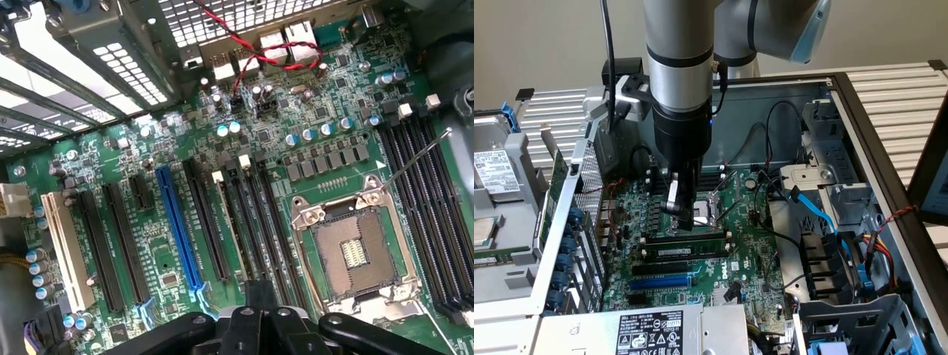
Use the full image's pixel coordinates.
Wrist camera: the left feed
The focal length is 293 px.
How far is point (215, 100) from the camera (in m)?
0.206
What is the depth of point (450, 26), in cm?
18.1
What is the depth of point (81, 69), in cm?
13.8
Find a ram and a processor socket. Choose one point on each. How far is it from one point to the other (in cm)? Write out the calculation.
Ram: pixel (234, 236), depth ~ 21.0 cm
Processor socket: pixel (356, 256), depth ~ 21.2 cm
Gap across the image ~ 9.0 cm
Depth gap = 21.2 - 21.0 = 0.2 cm
Total distance = sqrt(gap across the image**2 + depth gap**2) = sqrt(9.0**2 + 0.2**2) = 9.0 cm
